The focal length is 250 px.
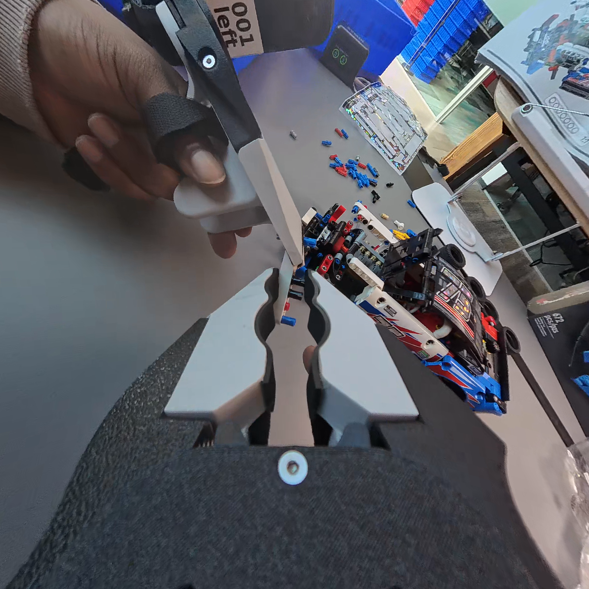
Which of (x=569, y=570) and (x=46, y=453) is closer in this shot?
(x=46, y=453)

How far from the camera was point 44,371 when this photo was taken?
134 millimetres

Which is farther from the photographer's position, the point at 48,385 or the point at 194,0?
the point at 48,385

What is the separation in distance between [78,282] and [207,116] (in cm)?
12.9

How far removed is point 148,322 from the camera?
0.167 metres

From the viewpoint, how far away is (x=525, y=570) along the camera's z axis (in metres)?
0.039

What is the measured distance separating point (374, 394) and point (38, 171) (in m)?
0.250

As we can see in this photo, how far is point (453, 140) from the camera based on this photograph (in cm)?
337.8

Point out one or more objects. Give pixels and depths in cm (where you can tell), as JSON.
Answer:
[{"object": "sticker sheet", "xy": [384, 124], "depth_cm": 46.2}, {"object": "partly built Lego car", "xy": [424, 306]}]

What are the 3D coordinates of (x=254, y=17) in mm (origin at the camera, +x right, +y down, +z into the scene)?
(-25, -173, 154)

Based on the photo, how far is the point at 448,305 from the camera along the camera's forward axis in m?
0.221

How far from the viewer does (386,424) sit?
6.1 cm

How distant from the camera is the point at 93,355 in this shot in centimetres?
14.6

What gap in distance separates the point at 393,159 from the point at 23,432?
552 millimetres

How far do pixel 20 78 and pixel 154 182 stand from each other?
0.067 meters

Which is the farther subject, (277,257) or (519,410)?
(519,410)

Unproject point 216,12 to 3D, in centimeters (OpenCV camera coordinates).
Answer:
(-4.8, -17.1, 15.0)

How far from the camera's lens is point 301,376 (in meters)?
0.204
